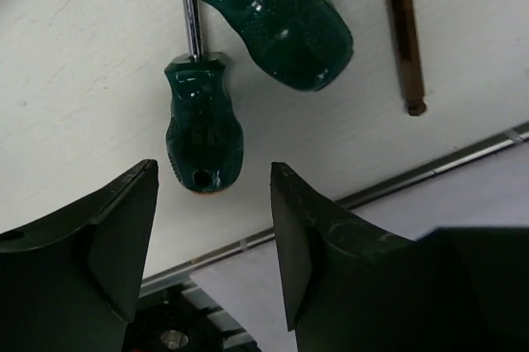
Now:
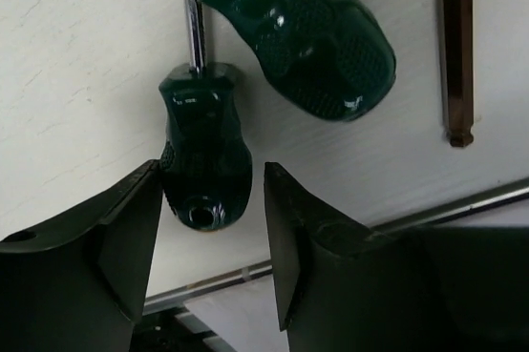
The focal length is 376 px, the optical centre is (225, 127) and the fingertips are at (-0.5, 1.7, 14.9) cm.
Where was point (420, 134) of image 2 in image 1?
[383, 105]
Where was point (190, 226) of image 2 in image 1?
[192, 190]
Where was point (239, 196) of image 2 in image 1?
[232, 164]
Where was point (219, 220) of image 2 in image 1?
[216, 186]
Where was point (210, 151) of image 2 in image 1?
[207, 121]
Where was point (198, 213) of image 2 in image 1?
[199, 175]
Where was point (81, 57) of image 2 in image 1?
[99, 51]
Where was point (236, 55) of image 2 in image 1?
[226, 41]
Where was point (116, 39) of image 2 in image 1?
[129, 35]
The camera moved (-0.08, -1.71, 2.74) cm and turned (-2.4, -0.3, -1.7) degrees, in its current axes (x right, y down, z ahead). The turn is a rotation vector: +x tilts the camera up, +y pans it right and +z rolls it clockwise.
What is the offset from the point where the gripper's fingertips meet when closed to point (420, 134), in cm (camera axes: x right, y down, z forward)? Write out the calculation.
Same point in image 1: (383, 105)
Lens distortion: small
Corrected for the turn = (383, 105) rotated by (2.4, 0.3, 1.7) degrees = (387, 94)
Parallax in y = 94 - 134 = -40 px
Pixels from centre = 94 - 127 = -33 px
Depth = (focal length · move down - pixels from centre · move ahead) / parallax = (376 · (-1.71) - (-33) · 2.74) / (-40) = (-642.96 - (-90.42)) / (-40) = -552.54 / (-40) = 13.8 cm
Right of the camera = (x - centre x) · depth / focal length = (420 - 225) · 13.8 / 376 = 7.2 cm
Down from the camera = (y - centre y) · depth / focal length = (134 - 127) · 13.8 / 376 = 0.3 cm
Offset = (right, down, depth) - fingertips = (7.2, 0.3, 13.8) - (-0.5, 1.7, 14.9) = (7.7, -1.4, -1.1) cm
Would closing now pinch that exact spot? no
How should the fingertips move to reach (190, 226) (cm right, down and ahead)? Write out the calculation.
Same point in image 1: (192, 190)
Lens distortion: small
Corrected for the turn = (192, 190) rotated by (2.4, 0.3, 1.7) degrees = (193, 173)
Parallax in y = 173 - 226 = -53 px
Pixels from centre = 173 - 127 = 46 px
Depth = (focal length · move down - pixels from centre · move ahead) / parallax = (376 · (-1.71) - 46 · 2.74) / (-53) = (-642.96 - 126.04) / (-53) = -769 / (-53) = 14.5 cm
Right of the camera = (x - centre x) · depth / focal length = (190 - 225) · 14.5 / 376 = -1.3 cm
Down from the camera = (y - centre y) · depth / focal length = (226 - 127) · 14.5 / 376 = 3.8 cm
Offset = (right, down, depth) - fingertips = (-1.3, 3.8, 14.5) - (-0.5, 1.7, 14.9) = (-0.8, 2.1, -0.4) cm
Would closing now pinch that exact spot? maybe
